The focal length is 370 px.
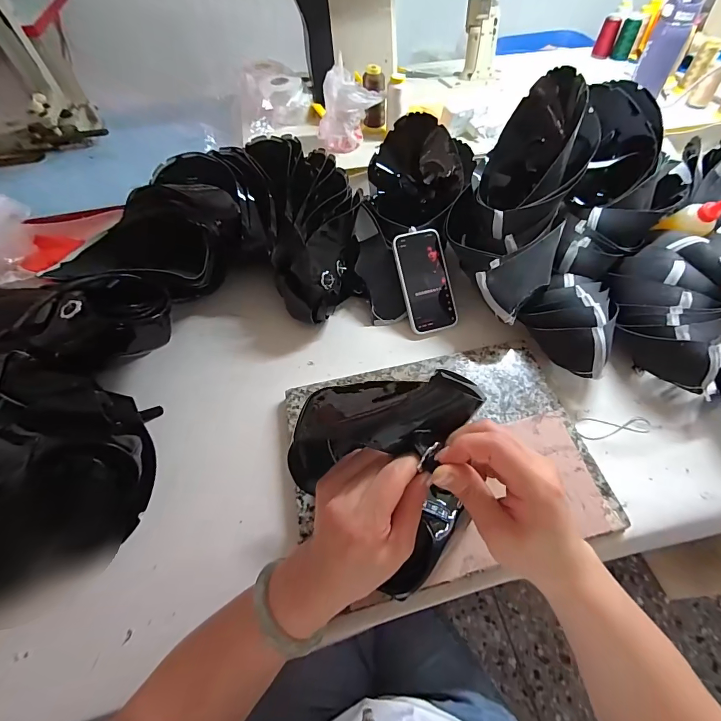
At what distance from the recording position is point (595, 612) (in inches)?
9.66

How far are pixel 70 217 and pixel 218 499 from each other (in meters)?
0.68

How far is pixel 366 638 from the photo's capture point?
51.1 centimetres

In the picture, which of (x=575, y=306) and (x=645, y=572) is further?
(x=645, y=572)

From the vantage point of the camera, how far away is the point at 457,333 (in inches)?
24.22

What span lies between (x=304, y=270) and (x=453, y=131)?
1.709 feet

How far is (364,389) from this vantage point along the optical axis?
32.1cm

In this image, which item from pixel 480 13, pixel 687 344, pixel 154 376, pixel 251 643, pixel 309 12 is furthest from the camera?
pixel 480 13

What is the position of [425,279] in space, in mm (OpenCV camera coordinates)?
(113, -140, 610)

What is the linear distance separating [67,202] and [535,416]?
45.49 inches

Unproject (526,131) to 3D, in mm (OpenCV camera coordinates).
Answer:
(275, -380, 570)

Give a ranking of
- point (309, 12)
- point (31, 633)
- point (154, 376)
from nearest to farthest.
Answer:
point (31, 633) < point (154, 376) < point (309, 12)

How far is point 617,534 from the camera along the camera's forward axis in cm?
44.5

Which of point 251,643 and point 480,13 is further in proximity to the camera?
point 480,13

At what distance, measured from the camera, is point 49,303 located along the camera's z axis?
47.9 centimetres

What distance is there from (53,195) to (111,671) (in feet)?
3.29

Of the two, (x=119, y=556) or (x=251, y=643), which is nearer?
(x=251, y=643)

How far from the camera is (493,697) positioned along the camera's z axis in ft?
1.54

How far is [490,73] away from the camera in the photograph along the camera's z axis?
0.93 meters

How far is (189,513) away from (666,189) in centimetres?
92.0

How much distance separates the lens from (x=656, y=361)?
52.5 centimetres

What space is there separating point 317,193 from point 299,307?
6.93 inches

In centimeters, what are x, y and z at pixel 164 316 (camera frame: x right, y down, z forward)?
(-25.4, -6.2, 51.0)
